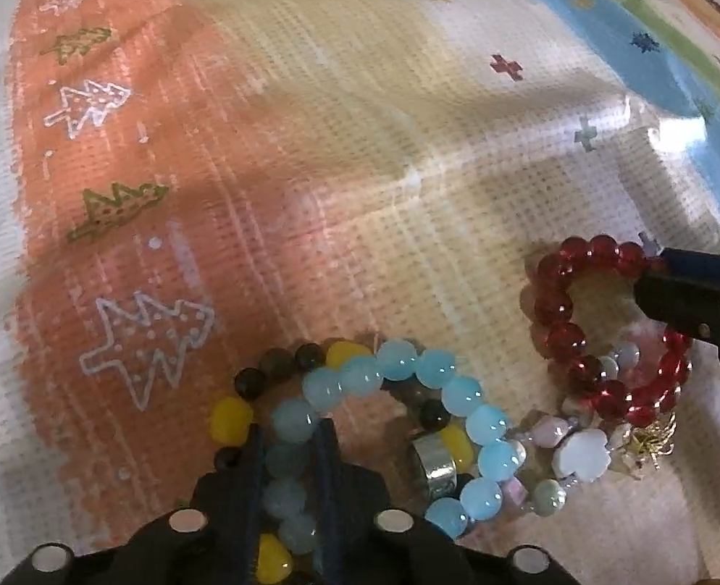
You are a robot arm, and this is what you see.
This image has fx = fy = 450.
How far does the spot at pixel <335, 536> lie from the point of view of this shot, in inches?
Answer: 2.6 inches
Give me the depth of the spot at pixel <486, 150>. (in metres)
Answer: 0.158 metres
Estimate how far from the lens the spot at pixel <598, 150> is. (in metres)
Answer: 0.170 metres
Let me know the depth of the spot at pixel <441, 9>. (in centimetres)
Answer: 20.8 centimetres
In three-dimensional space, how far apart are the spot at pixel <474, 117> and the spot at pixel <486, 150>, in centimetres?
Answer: 1.8 centimetres
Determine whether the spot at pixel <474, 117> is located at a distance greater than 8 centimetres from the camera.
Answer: yes
